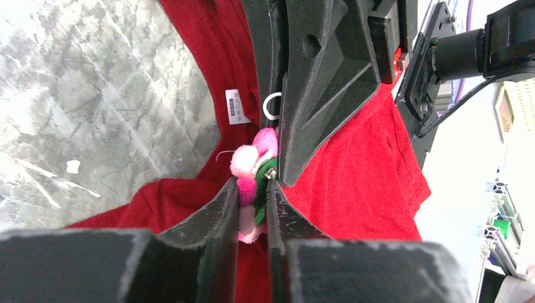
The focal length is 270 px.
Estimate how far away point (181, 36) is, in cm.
18.2
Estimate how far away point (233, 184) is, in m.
0.129
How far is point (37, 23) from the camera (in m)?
0.138
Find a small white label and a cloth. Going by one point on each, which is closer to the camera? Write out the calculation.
Small white label: at (235, 108), depth ≈ 20.0 cm
Cloth: at (359, 192), depth ≈ 30.8 cm
Depths: 20.0 < 30.8
Answer: small white label
